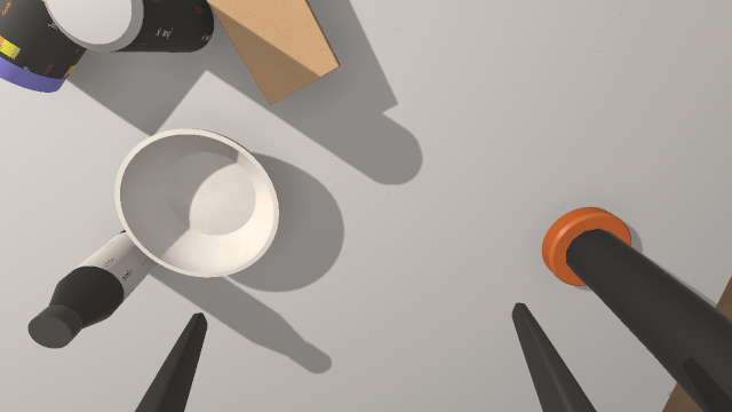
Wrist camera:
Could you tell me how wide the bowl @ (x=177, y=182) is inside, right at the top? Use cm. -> 14 cm
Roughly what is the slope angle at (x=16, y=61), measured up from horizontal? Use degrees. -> 29°
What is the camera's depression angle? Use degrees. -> 68°
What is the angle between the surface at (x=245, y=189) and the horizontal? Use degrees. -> 0°
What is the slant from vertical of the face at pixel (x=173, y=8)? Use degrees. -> 0°
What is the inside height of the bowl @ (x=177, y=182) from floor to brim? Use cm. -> 4 cm
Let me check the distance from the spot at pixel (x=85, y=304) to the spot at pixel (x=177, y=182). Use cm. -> 13 cm
